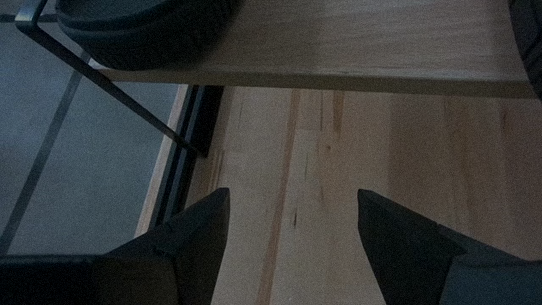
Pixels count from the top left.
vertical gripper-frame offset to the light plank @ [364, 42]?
up 6.1 cm
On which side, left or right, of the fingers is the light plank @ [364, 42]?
right
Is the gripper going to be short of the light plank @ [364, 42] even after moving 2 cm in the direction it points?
yes
